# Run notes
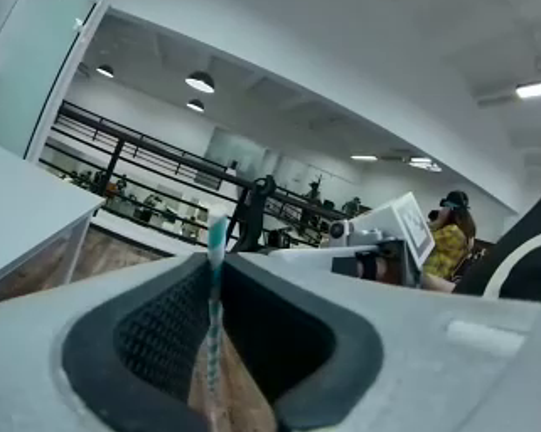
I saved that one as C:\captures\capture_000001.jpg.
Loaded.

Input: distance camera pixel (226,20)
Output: 1.97 metres
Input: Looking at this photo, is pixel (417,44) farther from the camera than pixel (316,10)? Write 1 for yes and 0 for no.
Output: 1
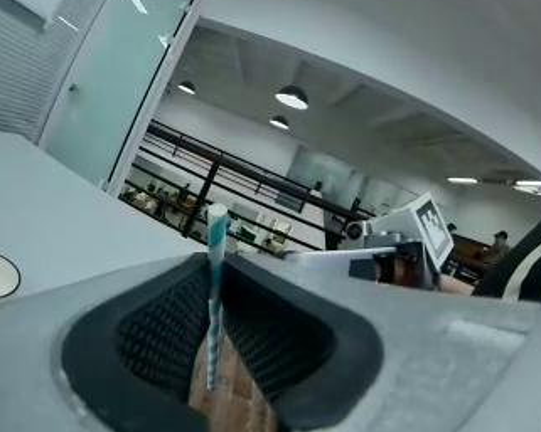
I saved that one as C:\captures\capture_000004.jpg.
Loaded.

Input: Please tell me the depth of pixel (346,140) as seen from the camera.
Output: 4.31 metres
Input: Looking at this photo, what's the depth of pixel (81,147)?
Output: 1.30 metres
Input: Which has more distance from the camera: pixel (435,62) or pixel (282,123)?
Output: pixel (282,123)
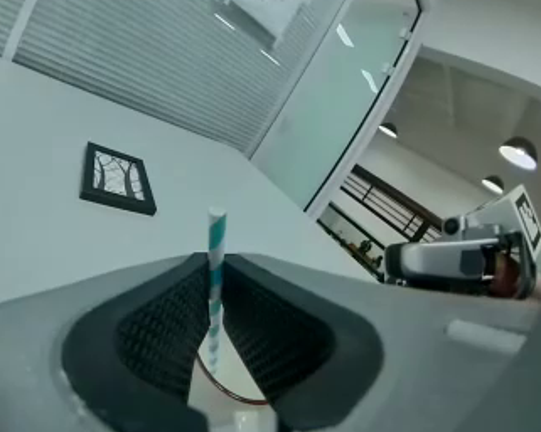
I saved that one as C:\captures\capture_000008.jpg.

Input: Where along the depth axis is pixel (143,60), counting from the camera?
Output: 0.63 metres
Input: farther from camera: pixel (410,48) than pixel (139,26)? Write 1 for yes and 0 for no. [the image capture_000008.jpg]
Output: 1
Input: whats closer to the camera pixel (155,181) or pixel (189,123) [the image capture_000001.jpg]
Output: pixel (155,181)
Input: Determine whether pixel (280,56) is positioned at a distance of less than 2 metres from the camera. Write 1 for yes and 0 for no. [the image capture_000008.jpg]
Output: 1
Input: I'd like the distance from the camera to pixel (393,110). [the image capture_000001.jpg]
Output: 2.88 metres
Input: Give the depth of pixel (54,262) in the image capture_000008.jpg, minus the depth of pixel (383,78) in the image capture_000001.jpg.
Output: -2.54 metres
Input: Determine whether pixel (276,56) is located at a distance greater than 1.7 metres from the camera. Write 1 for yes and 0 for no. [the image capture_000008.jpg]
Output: 0
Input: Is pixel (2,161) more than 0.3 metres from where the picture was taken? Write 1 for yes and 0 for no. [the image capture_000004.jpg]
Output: 1
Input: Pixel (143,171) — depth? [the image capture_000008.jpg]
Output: 0.41 metres
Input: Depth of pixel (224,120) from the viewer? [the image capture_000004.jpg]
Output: 3.98 metres
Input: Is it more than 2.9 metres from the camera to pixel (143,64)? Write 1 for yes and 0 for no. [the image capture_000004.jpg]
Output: 0
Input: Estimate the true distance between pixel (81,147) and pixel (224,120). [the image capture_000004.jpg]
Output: 2.98 metres
